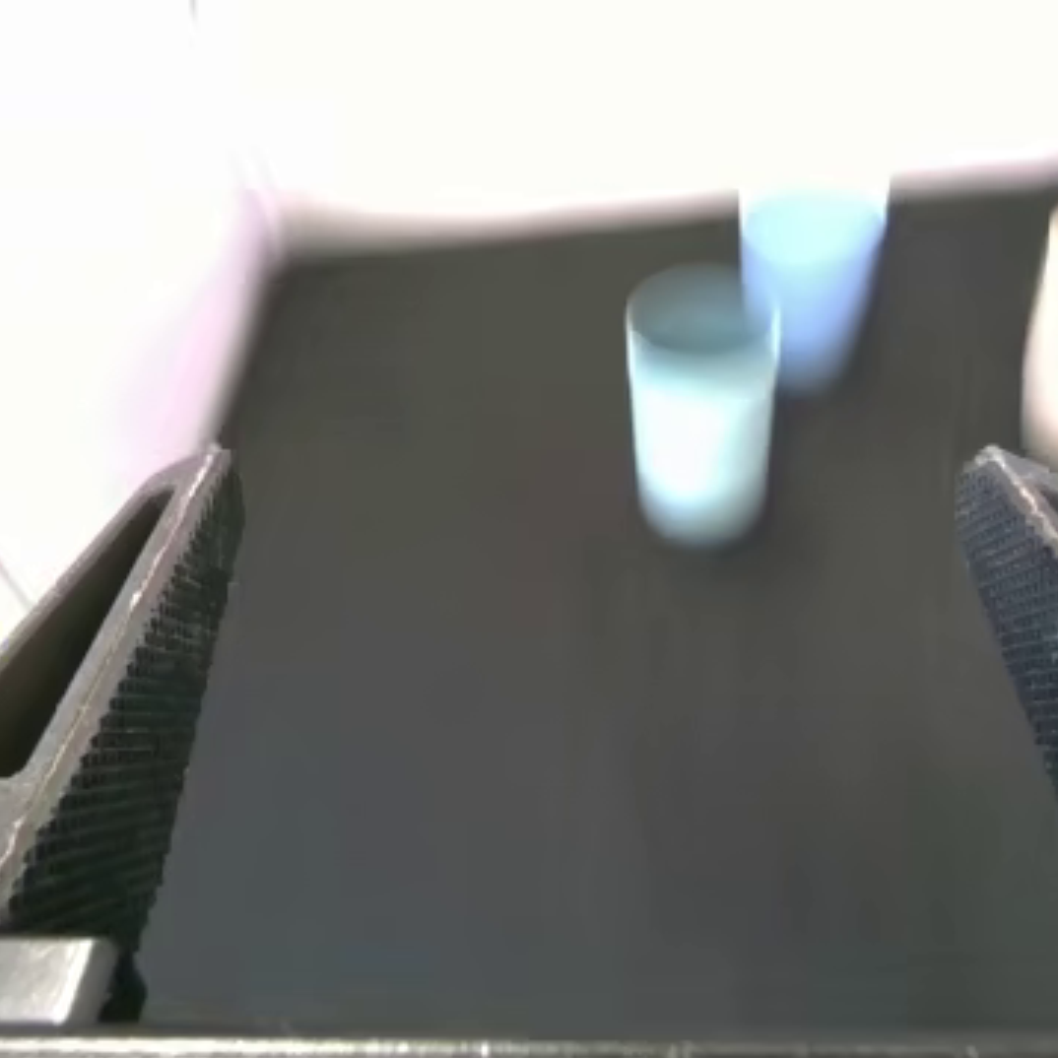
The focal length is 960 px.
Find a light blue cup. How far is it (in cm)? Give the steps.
Location: (808, 231)
Opposite edges: (814, 190), (814, 388)
Span in the image = 388 - 190 = 198 px
True span ≈ 11.2 cm
Distance from the camera = focal length · true span / span in the image = 960 · 11.2 / 198 = 54.3 cm
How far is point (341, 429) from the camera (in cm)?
60.4
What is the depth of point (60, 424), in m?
0.485
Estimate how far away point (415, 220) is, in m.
0.769
